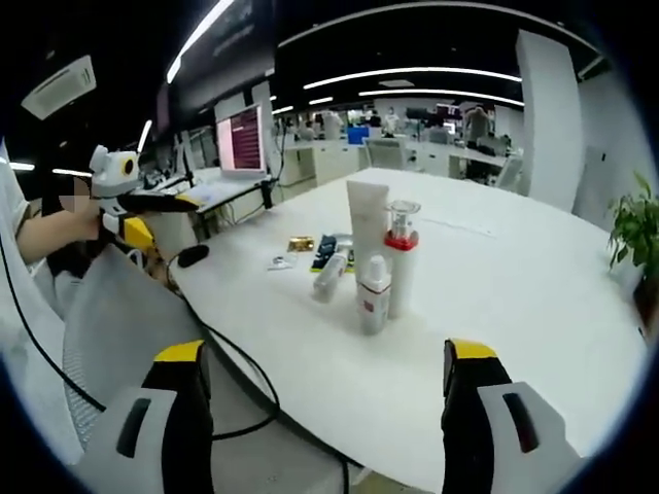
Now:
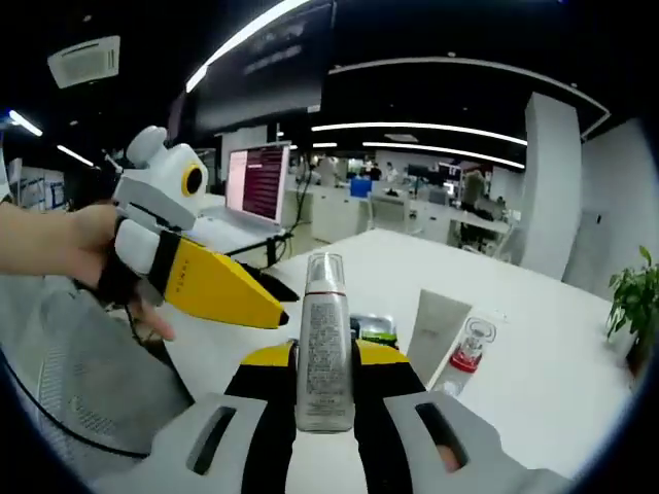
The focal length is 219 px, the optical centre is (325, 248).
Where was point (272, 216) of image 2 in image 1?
[258, 166]
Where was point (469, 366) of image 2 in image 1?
[401, 243]
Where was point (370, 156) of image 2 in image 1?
[368, 106]
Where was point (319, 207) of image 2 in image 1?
[321, 159]
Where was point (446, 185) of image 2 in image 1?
[446, 125]
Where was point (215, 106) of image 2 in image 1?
[193, 88]
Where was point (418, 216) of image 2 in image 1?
[418, 156]
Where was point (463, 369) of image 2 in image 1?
[397, 247]
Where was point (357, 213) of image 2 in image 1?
[357, 159]
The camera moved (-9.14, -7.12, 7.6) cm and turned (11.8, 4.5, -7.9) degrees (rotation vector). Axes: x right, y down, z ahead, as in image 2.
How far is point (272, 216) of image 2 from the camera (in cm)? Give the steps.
Match in image 1: (258, 166)
Lens distortion: too large to triangulate
Depth ≈ 59.5 cm
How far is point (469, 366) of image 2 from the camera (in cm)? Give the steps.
Match in image 1: (401, 243)
Lens distortion: too large to triangulate
Depth ≈ 17.3 cm
